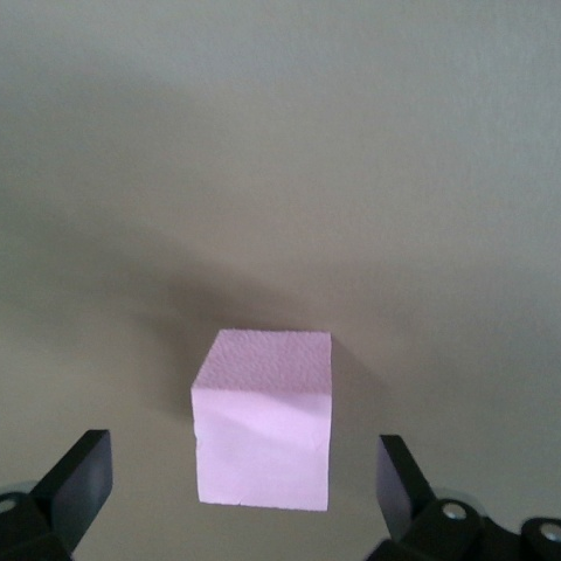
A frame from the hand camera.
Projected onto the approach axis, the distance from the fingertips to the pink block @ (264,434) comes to 2.4 centimeters.
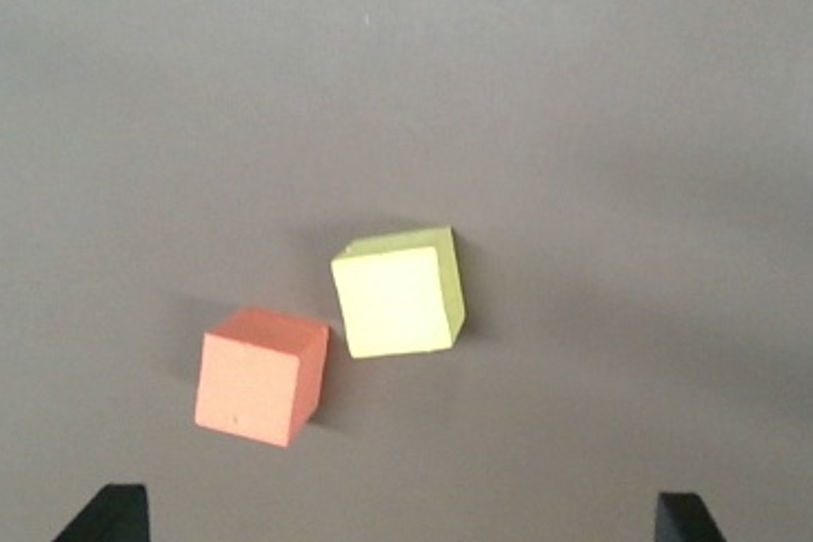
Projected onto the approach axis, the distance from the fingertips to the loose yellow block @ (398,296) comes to 32.9 centimeters.
